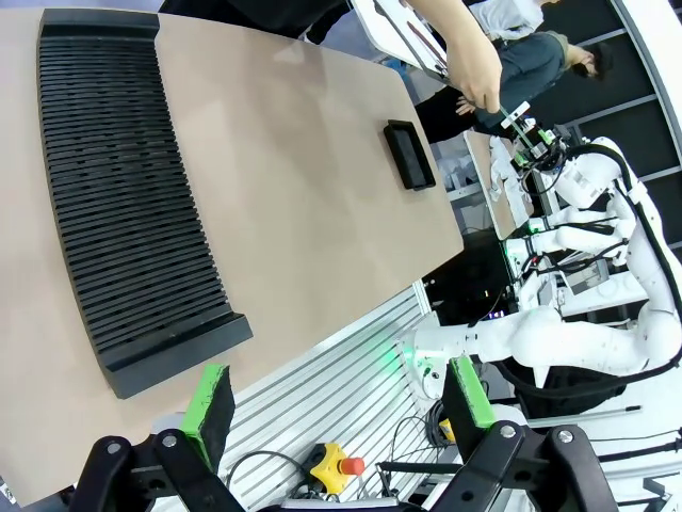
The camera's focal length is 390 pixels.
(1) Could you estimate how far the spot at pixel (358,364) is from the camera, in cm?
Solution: 88.0 cm or so.
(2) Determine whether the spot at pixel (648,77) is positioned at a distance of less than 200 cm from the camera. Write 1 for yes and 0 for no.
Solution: 0
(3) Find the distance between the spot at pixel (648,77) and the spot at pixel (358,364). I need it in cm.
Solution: Close to 468.5 cm.
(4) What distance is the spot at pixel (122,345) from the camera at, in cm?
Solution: Around 35.4 cm.
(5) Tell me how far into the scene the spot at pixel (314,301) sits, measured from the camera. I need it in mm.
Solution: The spot at pixel (314,301) sits about 617 mm away.
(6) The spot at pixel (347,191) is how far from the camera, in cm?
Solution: 75.5 cm, roughly.
